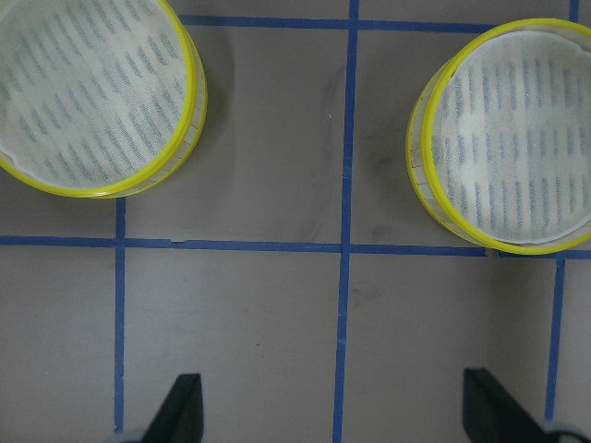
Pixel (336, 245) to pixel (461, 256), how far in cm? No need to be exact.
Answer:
14
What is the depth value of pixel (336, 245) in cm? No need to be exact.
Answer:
46
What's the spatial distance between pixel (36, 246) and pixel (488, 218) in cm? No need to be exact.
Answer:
48
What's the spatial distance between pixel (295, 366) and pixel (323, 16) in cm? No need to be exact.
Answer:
38
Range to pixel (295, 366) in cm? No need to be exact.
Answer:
47
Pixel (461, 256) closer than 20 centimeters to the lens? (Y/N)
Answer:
N
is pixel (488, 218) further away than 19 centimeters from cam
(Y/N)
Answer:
Y
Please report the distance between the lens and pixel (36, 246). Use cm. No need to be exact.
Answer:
46
